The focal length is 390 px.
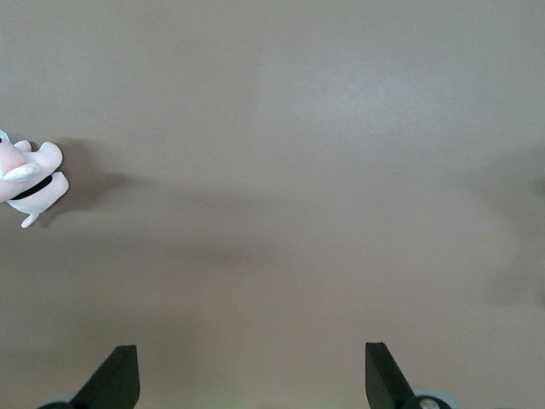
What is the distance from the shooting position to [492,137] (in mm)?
615

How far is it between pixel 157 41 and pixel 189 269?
1.266 ft

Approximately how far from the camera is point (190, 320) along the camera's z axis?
0.71 meters

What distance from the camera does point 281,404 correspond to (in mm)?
723

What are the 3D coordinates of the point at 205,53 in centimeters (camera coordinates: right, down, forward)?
(-10.8, -24.3, 62.2)

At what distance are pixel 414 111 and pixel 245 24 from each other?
0.995 ft

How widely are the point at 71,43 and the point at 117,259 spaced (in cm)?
37.1

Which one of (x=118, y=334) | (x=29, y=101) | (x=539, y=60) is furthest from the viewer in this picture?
(x=118, y=334)

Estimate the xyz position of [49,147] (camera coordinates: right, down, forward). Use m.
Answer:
(-0.365, -0.093, 0.630)

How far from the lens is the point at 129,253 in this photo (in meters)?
0.69

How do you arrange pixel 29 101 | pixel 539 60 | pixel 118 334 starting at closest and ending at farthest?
1. pixel 539 60
2. pixel 29 101
3. pixel 118 334

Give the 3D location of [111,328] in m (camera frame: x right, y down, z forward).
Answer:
(-0.301, 0.233, 0.719)

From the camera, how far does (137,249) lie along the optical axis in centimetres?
68.8

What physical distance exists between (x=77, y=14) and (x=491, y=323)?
0.88 meters

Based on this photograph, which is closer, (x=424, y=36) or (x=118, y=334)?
(x=424, y=36)

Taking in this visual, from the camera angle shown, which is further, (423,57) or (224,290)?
(224,290)

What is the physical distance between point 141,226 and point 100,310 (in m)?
0.19

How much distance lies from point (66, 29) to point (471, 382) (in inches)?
36.74

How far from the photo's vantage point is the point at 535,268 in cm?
64.7

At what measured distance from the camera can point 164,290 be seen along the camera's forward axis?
2.290ft

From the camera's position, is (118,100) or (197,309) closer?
(118,100)

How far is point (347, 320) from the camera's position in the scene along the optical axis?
68.5 centimetres

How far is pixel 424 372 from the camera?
69.4 cm
